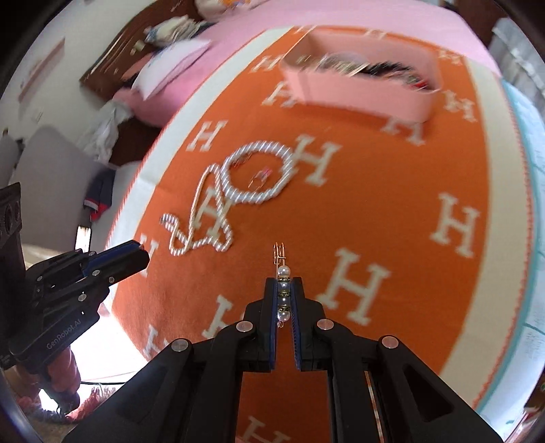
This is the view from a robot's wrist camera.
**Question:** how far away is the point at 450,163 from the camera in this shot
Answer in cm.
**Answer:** 14.2 centimeters

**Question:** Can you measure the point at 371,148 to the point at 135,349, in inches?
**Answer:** 13.7 inches

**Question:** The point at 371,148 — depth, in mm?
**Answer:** 168 millimeters

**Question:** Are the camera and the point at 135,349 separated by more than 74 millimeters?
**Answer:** yes

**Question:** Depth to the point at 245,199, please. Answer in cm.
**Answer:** 18.7 centimeters

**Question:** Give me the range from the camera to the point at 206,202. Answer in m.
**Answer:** 0.203 meters

